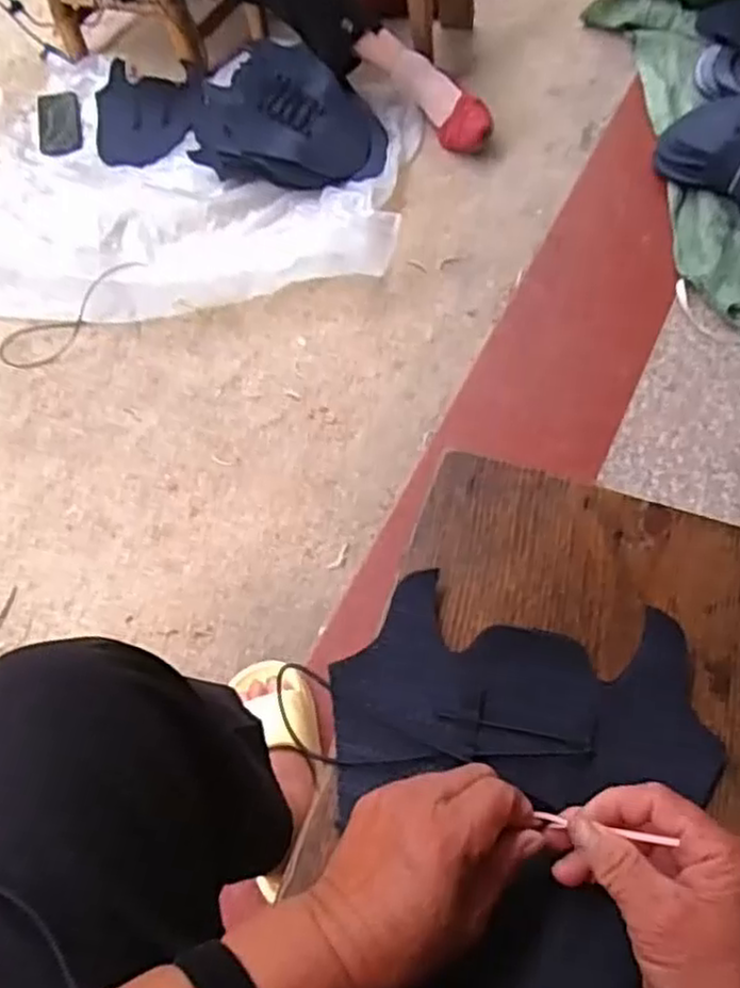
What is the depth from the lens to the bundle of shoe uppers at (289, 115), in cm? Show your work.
Edge pixels: (192, 130), (385, 130)
Physical size across the line of sight ≈ 32.2 cm
Apparent size = 385 - 192 = 193 px
Focal length ≈ 780 px
Depth = focal length · physical size / apparent size = 780 · 32.2 / 193 = 130.1 cm
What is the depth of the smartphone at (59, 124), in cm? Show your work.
Edge pixels: (59, 92), (59, 157)
Physical size across the line of sight ≈ 11.6 cm
Apparent size = 157 - 92 = 65 px
Depth = focal length · physical size / apparent size = 780 · 11.6 / 65 = 139.2 cm
